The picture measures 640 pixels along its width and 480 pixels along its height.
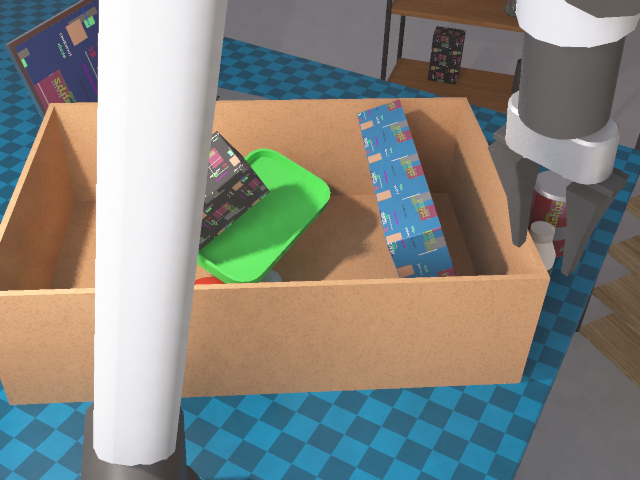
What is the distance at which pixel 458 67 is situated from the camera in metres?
2.549

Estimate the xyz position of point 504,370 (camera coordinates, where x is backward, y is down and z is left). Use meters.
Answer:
(-0.901, 0.155, -0.219)

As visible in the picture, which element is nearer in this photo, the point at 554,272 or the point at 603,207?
the point at 603,207

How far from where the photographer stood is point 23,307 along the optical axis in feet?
2.559

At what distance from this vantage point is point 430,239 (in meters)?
0.855

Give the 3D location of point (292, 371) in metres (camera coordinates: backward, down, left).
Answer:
(-0.873, 0.151, 0.032)

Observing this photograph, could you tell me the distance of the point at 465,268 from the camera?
1.075 m

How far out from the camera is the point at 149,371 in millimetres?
572

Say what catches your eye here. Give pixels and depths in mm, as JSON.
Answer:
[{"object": "tray", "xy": [266, 221], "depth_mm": 1007}]

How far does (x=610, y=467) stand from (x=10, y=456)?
1.416 metres

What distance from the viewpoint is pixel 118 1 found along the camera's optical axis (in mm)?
406

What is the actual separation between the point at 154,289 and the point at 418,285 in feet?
1.166

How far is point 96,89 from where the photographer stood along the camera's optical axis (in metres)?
1.307

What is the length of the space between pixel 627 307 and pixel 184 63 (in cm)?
179.3

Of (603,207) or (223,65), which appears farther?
(223,65)

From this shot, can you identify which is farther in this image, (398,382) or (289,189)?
(289,189)

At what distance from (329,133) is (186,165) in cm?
67.8

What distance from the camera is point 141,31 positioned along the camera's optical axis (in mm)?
410
